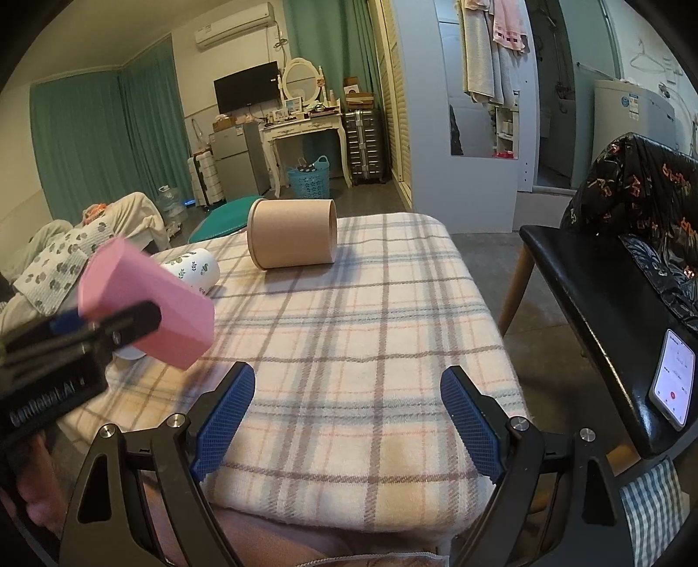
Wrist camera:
Between the spot at 174,424 and the spot at 329,124, what's closest to the camera? Use a full sentence.
=> Between the spot at 174,424 and the spot at 329,124, the lens is nearest to the spot at 174,424.
Report the point-to-point distance between the spot at 174,424 and the plaid-covered bench at 358,332. (in centimetres) Use a full sentence.
=> A straight line from the spot at 174,424 to the plaid-covered bench at 358,332 would be 16.9 centimetres long.
Which is farther from the spot the photo was taken from, the plaid-covered bench at 358,332 or the spot at 157,325? Use a full sentence.
=> Out of the plaid-covered bench at 358,332 and the spot at 157,325, the one further from the camera is the plaid-covered bench at 358,332.
What's the depth of the spot at 323,86 in this frame (centimetres)? Use a full sentence.
=> Along the camera's viewing axis, the spot at 323,86 is 203.5 centimetres out.
